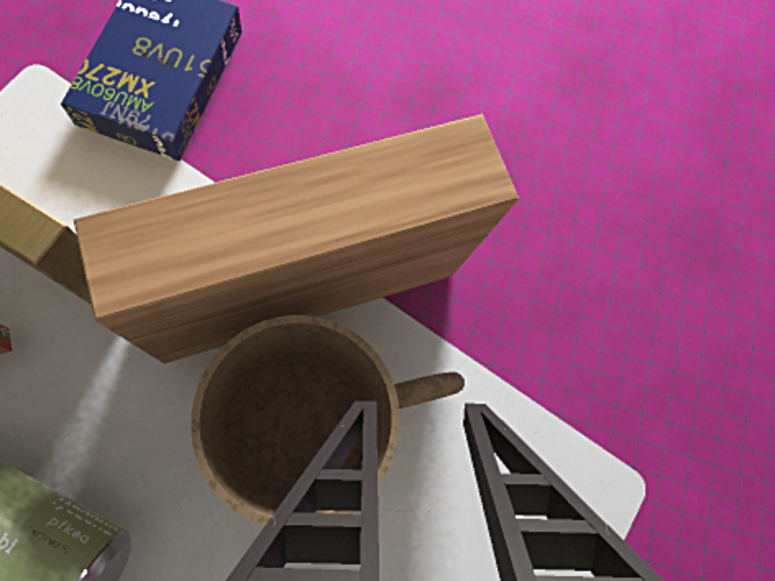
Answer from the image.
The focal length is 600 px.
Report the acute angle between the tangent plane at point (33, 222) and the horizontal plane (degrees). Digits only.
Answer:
0
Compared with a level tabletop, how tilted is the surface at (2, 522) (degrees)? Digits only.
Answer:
42
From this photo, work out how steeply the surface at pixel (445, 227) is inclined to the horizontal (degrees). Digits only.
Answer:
89
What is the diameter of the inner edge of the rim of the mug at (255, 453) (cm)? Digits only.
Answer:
7.8
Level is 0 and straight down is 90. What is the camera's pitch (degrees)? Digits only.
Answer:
73
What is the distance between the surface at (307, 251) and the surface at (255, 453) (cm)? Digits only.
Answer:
13.5
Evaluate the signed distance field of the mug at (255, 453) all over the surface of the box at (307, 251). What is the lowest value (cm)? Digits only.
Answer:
1.2
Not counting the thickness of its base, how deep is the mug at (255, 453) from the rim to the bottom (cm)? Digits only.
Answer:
8.0
